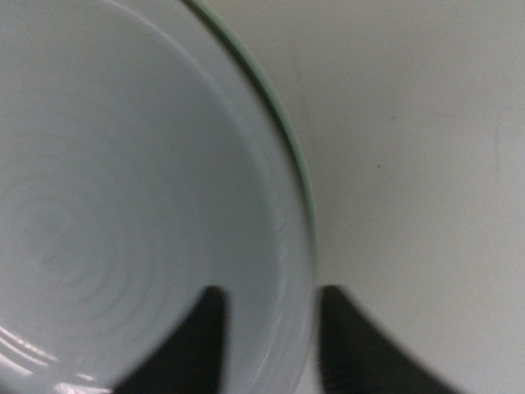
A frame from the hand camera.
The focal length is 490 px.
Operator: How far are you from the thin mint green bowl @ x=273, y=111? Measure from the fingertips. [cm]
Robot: 7.5 centimeters, roughly.
